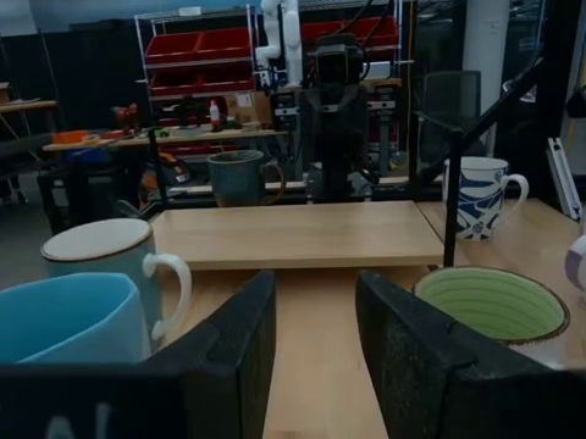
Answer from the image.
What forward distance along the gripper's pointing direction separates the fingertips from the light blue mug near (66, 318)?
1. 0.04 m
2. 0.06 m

2.

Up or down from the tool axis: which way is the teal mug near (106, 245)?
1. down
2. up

1.

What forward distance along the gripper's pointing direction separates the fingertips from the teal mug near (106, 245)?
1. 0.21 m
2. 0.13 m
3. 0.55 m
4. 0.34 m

1.

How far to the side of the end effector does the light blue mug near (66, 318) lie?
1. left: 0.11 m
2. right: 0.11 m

1.

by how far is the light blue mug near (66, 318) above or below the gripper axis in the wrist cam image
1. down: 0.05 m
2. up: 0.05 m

1.

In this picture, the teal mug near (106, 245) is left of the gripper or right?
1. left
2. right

1.

